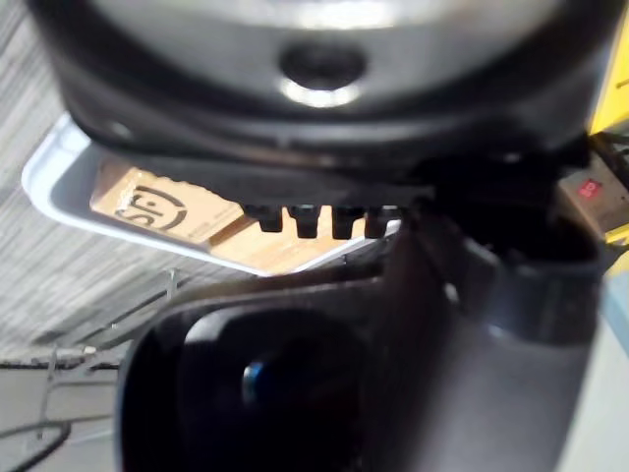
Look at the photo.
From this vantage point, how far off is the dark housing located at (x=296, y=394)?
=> about 0.128m
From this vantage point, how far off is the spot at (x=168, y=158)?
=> about 0.056m
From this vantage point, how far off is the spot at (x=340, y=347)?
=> about 0.116m
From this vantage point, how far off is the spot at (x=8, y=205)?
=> about 1.066m
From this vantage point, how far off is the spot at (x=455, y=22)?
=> about 0.038m
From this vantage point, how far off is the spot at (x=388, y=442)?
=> about 0.066m
